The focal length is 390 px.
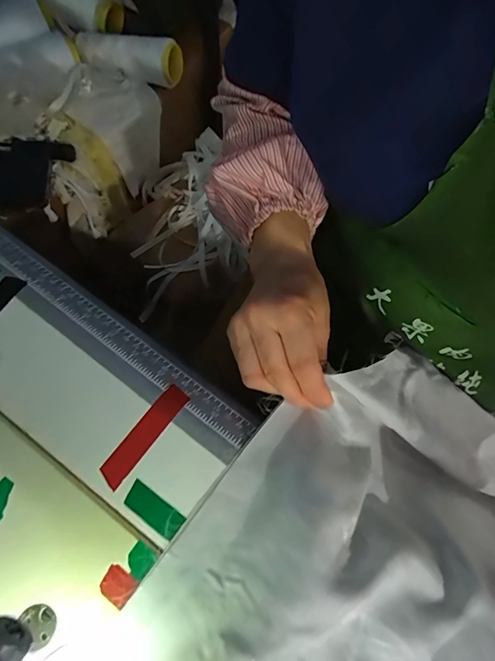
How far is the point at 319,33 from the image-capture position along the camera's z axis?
0.26 metres

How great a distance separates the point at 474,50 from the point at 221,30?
25.18 inches

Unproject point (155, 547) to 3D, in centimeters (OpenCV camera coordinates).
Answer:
(-5.8, 13.6, 24.7)

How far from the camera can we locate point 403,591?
241mm

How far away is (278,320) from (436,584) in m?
0.20

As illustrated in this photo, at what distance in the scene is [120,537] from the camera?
0.820 ft

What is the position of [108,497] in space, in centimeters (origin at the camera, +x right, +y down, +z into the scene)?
(-9.1, 11.0, 25.8)

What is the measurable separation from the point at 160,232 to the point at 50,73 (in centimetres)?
27.2

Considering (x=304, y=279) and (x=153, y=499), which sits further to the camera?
(x=304, y=279)

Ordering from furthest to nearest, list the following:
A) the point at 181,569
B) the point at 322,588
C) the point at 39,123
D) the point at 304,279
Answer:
1. the point at 39,123
2. the point at 304,279
3. the point at 181,569
4. the point at 322,588

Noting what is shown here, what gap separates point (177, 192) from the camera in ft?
2.34

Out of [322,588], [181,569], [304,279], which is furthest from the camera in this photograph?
[304,279]

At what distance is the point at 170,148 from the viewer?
2.326ft

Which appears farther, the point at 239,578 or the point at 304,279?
the point at 304,279

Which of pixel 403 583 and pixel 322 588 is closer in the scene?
pixel 322 588

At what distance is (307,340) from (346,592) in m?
0.15

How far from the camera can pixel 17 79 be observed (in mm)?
569

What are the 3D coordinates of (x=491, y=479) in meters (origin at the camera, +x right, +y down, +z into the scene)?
(0.248, 0.150, 0.400)

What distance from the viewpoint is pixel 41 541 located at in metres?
0.25

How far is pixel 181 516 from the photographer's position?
0.25 m

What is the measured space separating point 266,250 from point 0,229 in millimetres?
240

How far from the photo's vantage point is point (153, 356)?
0.30 m

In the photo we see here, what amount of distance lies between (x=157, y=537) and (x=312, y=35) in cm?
33.6
